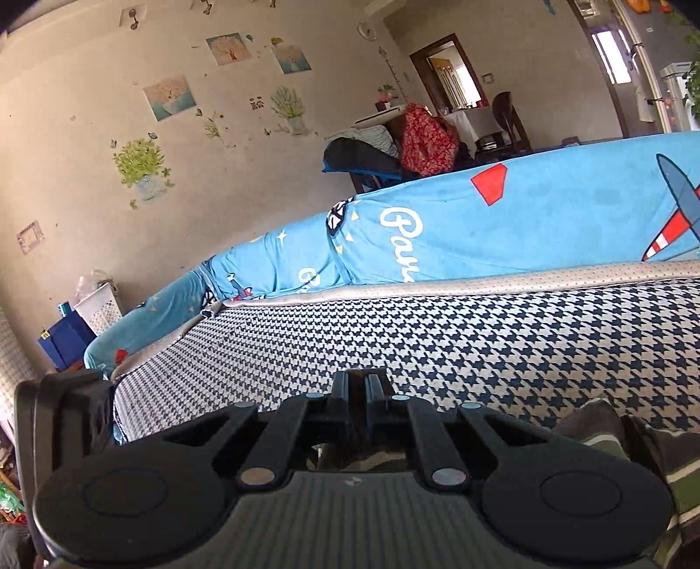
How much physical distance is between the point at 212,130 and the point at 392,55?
2.392m

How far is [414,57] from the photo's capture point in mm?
3585

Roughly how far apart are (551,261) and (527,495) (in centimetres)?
43.4

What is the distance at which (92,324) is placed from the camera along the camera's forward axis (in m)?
1.170

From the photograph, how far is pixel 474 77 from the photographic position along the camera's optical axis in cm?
334.3

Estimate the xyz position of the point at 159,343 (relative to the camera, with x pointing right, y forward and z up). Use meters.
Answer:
(-0.653, 0.963, -0.135)

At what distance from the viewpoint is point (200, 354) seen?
780 millimetres

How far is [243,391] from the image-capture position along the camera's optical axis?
52.7 centimetres

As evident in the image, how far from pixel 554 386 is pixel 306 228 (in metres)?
0.602

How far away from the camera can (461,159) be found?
1820mm

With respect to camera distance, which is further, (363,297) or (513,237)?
(363,297)

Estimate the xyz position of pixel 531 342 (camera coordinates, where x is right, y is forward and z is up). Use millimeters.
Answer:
(196, 316, -42)

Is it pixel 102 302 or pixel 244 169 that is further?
pixel 244 169

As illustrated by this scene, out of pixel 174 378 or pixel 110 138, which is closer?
pixel 174 378

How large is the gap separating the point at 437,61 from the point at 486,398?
493.1cm

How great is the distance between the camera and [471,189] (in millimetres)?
447

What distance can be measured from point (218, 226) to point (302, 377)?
1749 mm

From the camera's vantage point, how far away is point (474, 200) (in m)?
0.447

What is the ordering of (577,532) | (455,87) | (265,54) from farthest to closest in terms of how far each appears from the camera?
1. (455,87)
2. (265,54)
3. (577,532)

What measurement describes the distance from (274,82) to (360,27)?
1.476 meters

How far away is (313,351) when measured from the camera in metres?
0.533

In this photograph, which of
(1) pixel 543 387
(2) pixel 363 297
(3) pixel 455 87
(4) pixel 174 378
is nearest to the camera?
(1) pixel 543 387

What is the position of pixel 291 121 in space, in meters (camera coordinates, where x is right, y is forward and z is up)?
(-0.469, 2.199, 1.396)
